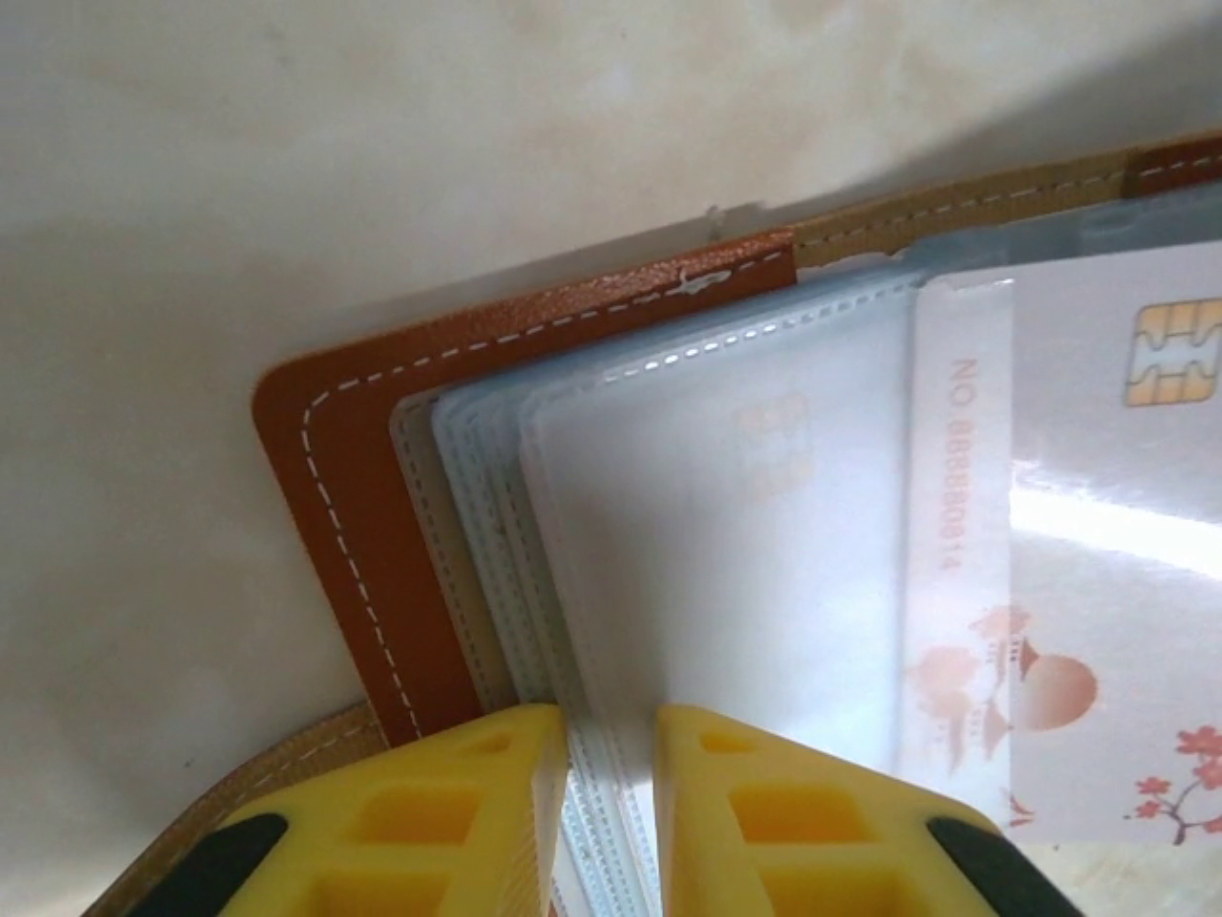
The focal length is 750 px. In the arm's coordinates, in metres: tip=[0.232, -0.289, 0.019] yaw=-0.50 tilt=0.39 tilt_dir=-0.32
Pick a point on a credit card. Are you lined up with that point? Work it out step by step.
Credit card: pixel (1116, 631)
Going straight down, the gripper lands at: (604, 739)
Offset right in the picture ≈ 0.064 m
Offset up in the picture ≈ 0.011 m
Picture right, in the arm's axes = (cos(yaw), sin(yaw)) = (cos(-0.50), sin(-0.50)) = (0.878, -0.479)
Picture up, in the arm's axes = (-sin(yaw), cos(yaw)) = (0.479, 0.878)
Move = offset right * picture right + offset up * picture up = 0.064 * (0.878, -0.479) + 0.011 * (0.479, 0.878) = (0.061, -0.021) m
New position = tip + move = (0.232, -0.289) + (0.061, -0.021) = (0.293, -0.310) m
Length of the move = sqrt(0.061^2 + (-0.021)^2) = 0.065 m
Lined up (within 0.02 m)? 0.065 >= 0.02, so no
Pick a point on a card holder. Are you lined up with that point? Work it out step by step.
Card holder: pixel (335, 495)
Going straight down, the gripper lands at: (604, 739)
Offset right in the picture ≈ -0.027 m
Offset up in the picture ≈ 0.037 m
Picture right, in the arm's axes = (cos(yaw), sin(yaw)) = (cos(-0.50), sin(-0.50)) = (0.878, -0.479)
Picture up, in the arm's axes = (-sin(yaw), cos(yaw)) = (0.479, 0.878)
Move = offset right * picture right + offset up * picture up = -0.027 * (0.878, -0.479) + 0.037 * (0.479, 0.878) = (-0.006, 0.045) m
New position = tip + move = (0.232, -0.289) + (-0.006, 0.045) = (0.226, -0.244) m
Length of the move = sqrt((-0.006)^2 + 0.045^2) = 0.045 m
Lined up (within 0.02 m)? 0.045 >= 0.02, so no
